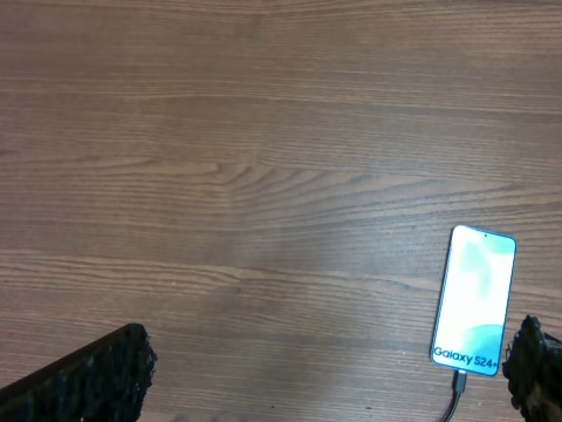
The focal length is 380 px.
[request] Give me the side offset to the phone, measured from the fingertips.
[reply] Right by 15.3 centimeters.
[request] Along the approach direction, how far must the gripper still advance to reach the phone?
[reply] 26.5 centimeters.
